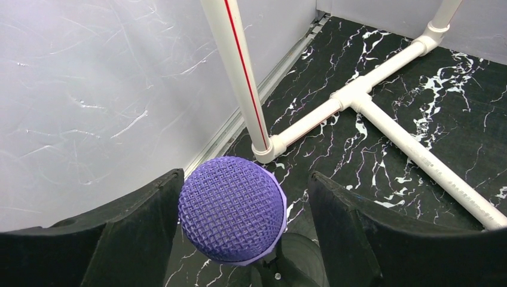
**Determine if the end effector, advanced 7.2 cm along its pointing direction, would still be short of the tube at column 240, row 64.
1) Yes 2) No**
1

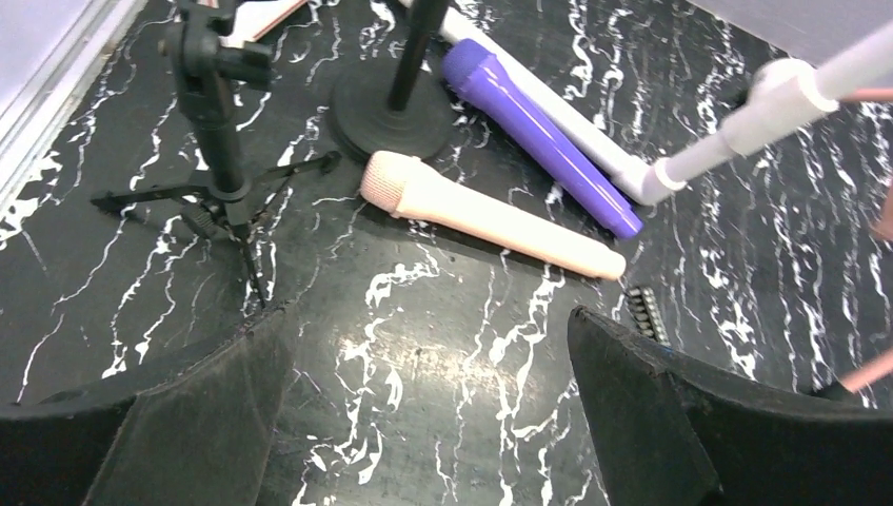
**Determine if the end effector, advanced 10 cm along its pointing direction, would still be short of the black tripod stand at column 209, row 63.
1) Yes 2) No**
2

